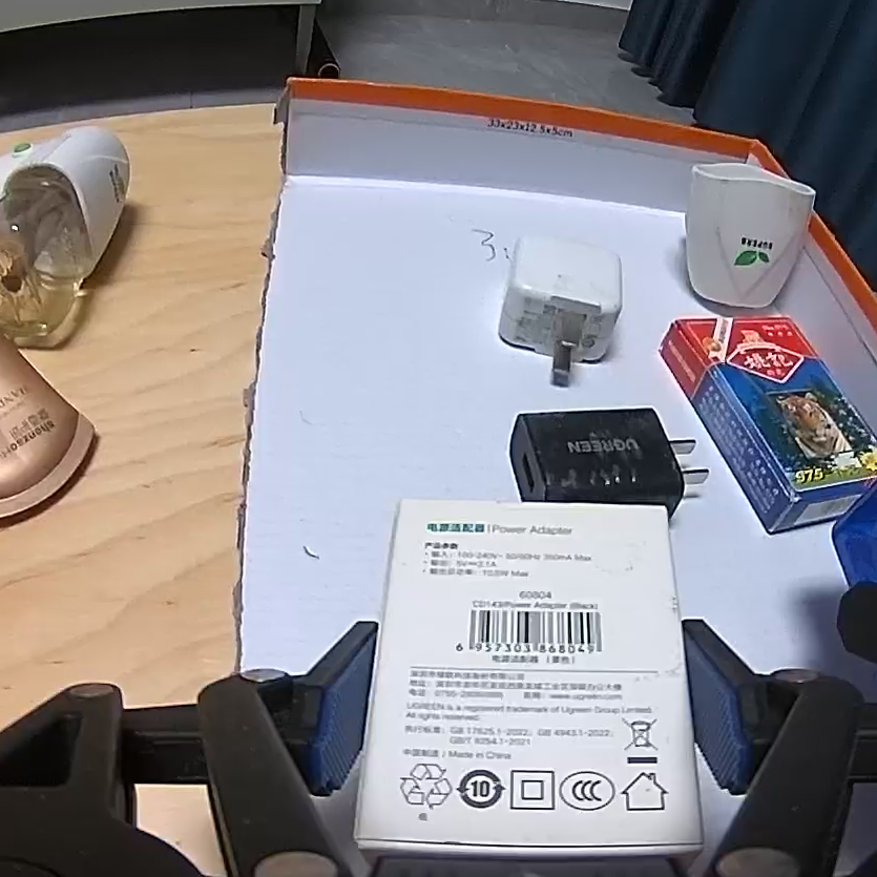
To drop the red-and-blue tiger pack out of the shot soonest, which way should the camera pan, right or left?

left

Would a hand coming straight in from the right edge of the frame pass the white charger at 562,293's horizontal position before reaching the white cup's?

no

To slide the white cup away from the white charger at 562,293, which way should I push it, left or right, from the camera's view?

right

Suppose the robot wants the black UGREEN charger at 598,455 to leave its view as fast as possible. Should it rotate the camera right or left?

left

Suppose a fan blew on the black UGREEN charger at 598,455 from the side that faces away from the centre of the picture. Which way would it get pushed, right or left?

left

